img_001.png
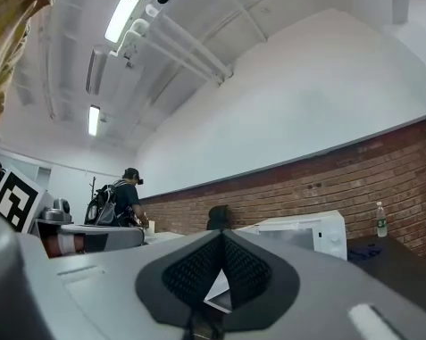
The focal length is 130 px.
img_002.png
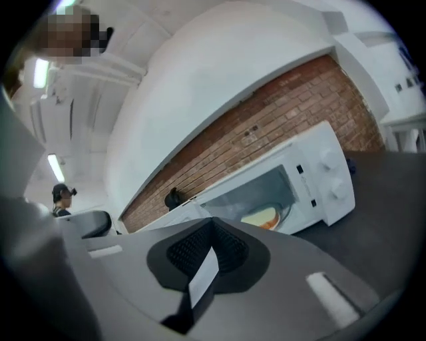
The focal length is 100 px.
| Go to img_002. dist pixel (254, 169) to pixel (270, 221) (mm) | 159 |
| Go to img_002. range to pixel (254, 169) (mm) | 241 |
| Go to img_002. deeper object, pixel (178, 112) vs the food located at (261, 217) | pixel (178, 112) |
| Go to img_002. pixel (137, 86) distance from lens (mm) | 1055 |
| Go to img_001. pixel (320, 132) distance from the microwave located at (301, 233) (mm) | 736 |
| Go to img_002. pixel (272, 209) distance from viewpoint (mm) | 298 |
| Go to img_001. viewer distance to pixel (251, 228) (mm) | 654 |
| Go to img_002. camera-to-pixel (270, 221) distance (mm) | 248 |
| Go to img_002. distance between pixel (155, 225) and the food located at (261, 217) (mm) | 315 |
